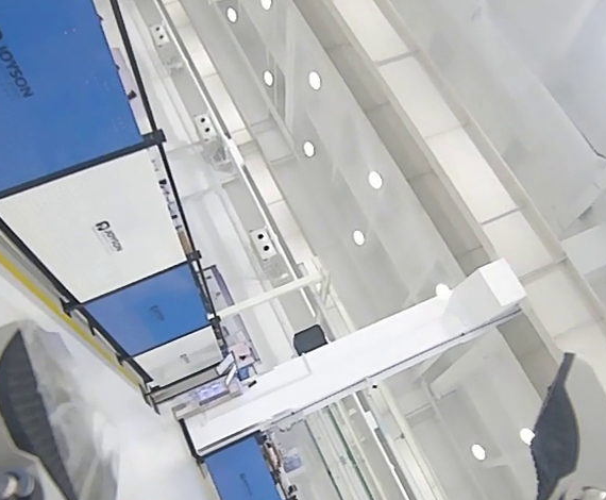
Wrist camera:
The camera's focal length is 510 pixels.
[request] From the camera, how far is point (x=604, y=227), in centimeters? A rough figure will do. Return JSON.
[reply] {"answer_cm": 789}
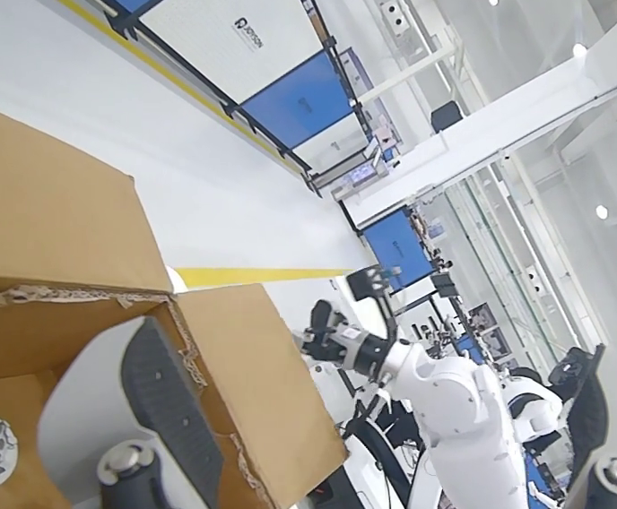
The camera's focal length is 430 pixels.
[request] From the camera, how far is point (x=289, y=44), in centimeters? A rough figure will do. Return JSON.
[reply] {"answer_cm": 365}
